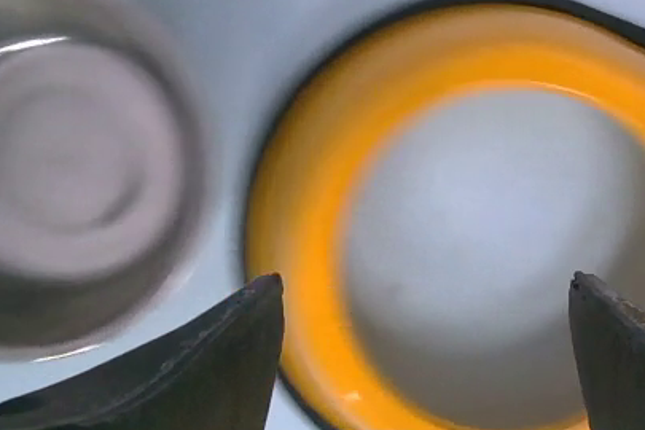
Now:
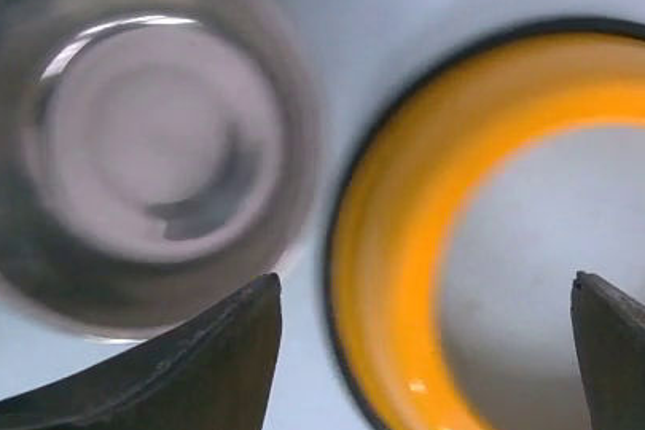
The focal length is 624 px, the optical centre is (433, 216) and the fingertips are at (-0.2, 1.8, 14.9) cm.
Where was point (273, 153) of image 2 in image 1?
[172, 159]
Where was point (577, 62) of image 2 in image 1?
[452, 33]
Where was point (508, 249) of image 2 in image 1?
[418, 231]
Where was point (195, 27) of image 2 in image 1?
[78, 48]
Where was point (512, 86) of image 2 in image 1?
[390, 64]
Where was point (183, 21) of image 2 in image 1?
[65, 43]
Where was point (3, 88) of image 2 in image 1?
out of view
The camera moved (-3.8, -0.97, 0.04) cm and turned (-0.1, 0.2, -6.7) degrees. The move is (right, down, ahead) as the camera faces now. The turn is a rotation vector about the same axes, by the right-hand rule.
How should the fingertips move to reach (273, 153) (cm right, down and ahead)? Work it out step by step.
In image 1: (172, 159)
Lens distortion: small
Without the rotation = (172, 159) rotated by (0.1, -0.2, 6.7) degrees = (178, 128)
Disparity in x = 178 - 273 = -95 px
Pixels from centre = 178 - 433 = -255 px
Depth = (focal length · move right - pixels from centre · move ahead) / disparity = (624 · (-3.8) - (-255) · 0.04) / (-95) = (-2371.2 - (-10.2)) / (-95) = -2361 / (-95) = 24.9 cm
Right of the camera = (x - centre x) · depth / focal length = (273 - 433) · 24.9 / 624 = -6.4 cm
Down from the camera = (y - centre y) · depth / focal length = (153 - 216) · 24.9 / 624 = -2.5 cm
Offset = (right, down, depth) - fingertips = (-6.4, -2.5, 24.9) - (-0.2, 1.8, 14.9) = (-6.2, -4.3, 10.0) cm
Would closing now pinch that exact spot? no
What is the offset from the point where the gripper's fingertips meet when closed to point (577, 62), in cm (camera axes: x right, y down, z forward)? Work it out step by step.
In image 1: (452, 33)
Lens distortion: small
Without the rotation = (452, 33) rotated by (0.1, -0.2, 6.7) degrees = (471, 35)
Disparity in x = 471 - 577 = -106 px
Pixels from centre = 471 - 433 = 38 px
Depth = (focal length · move right - pixels from centre · move ahead) / disparity = (624 · (-3.8) - 38 · 0.04) / (-106) = (-2371.2 - 1.52) / (-106) = -2372.72 / (-106) = 22.4 cm
Right of the camera = (x - centre x) · depth / focal length = (577 - 433) · 22.4 / 624 = 5.2 cm
Down from the camera = (y - centre y) · depth / focal length = (62 - 216) · 22.4 / 624 = -5.5 cm
Offset = (right, down, depth) - fingertips = (5.2, -5.5, 22.4) - (-0.2, 1.8, 14.9) = (5.4, -7.3, 7.5) cm
Would closing now pinch that exact spot? no
